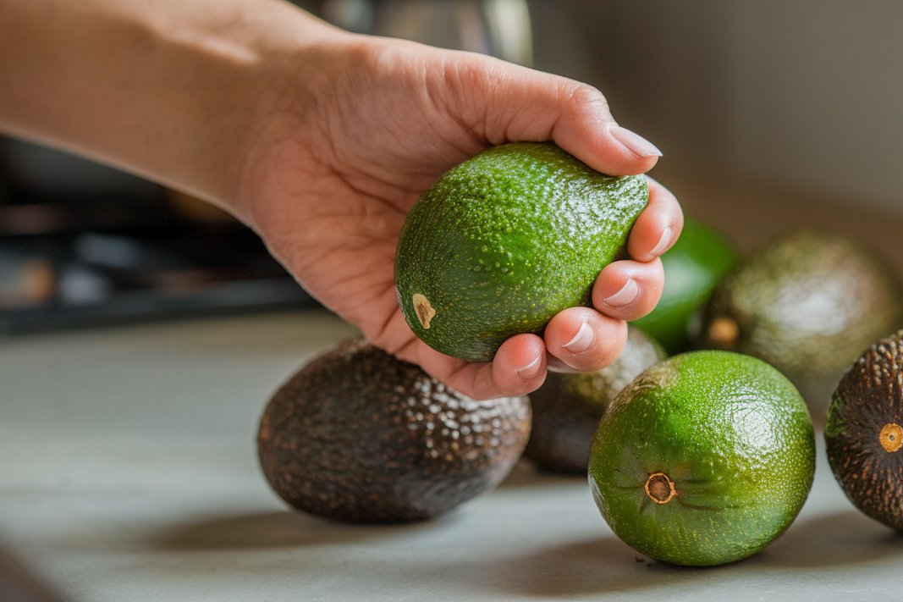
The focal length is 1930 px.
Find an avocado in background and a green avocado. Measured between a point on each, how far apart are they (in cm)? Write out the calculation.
Avocado in background: at (384, 438), depth ≈ 67.4 cm
Green avocado: at (509, 245), depth ≈ 60.5 cm
Gap in the image plane ≈ 8.0 cm
Depth gap = 67.4 - 60.5 = 6.9 cm
Distance = √(gap in the image plane² + depth gap²) = √(8.0² + 6.9²) = 10.6 cm
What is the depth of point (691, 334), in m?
0.834
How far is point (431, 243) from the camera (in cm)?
61.2
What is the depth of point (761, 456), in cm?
61.2
